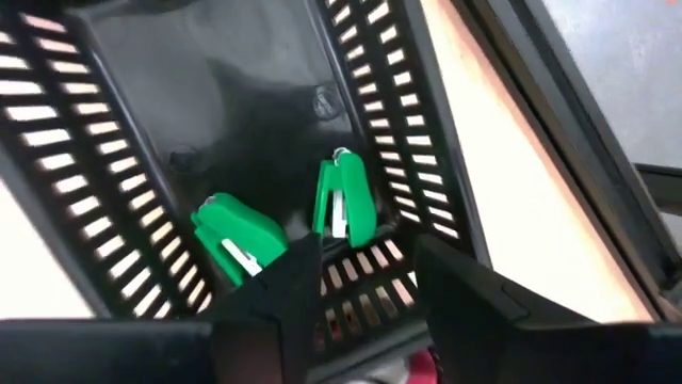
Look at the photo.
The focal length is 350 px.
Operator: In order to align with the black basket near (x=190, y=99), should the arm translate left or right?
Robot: Left!
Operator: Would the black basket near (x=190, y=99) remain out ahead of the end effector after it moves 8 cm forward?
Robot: Nope.
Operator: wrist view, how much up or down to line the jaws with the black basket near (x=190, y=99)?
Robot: Jog 4.2 cm up.
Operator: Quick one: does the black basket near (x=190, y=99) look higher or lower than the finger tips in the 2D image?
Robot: The black basket near (x=190, y=99) is higher in the 2D image.
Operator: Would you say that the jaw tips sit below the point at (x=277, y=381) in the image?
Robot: Nope.
